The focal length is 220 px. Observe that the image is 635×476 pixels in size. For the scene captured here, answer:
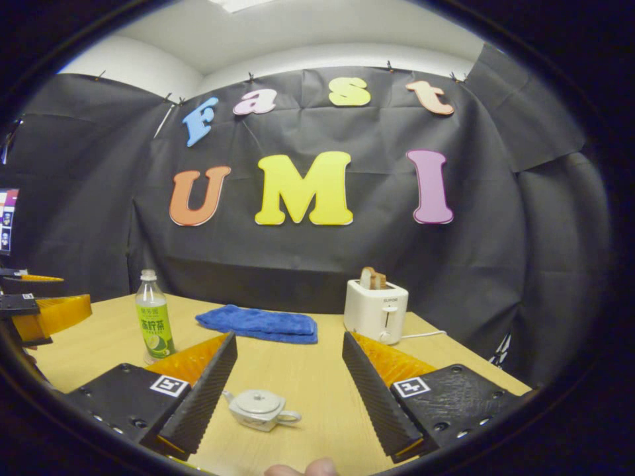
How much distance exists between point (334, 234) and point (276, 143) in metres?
0.485

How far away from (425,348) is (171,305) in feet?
2.758

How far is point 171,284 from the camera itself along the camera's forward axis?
76.0cm

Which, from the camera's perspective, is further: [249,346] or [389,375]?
[249,346]

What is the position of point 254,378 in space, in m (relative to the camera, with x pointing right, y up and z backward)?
(-0.107, -0.296, -0.291)

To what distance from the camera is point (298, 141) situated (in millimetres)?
754

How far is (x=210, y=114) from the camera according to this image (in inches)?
34.35

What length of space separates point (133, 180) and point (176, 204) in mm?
420

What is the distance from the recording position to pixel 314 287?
0.691m

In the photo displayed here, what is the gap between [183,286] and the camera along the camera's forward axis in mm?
752

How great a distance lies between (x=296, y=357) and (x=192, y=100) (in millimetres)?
1702

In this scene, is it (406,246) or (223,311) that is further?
(406,246)

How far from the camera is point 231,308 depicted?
61.4 cm

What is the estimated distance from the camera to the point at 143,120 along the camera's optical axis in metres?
0.785

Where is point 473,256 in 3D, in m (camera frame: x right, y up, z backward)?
(0.558, -0.068, -0.585)

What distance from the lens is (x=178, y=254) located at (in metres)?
0.753

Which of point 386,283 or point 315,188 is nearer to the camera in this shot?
point 386,283
